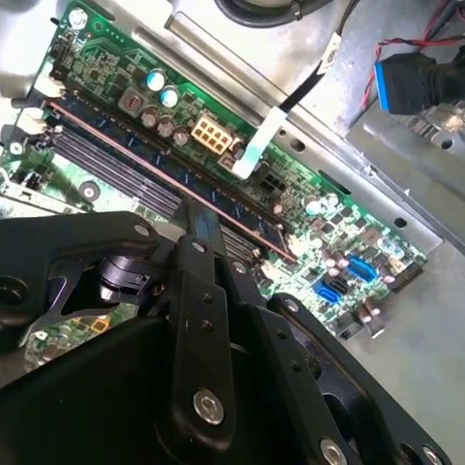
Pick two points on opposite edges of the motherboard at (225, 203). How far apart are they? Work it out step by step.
Physical size ≈ 23.2 cm
Edges: (41, 112), (399, 289)
Apparent size = sqrt((399 - 41)^2 + (289 - 112)^2) = 399 px
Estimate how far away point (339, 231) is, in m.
0.223
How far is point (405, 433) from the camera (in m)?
0.081
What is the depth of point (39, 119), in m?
0.182
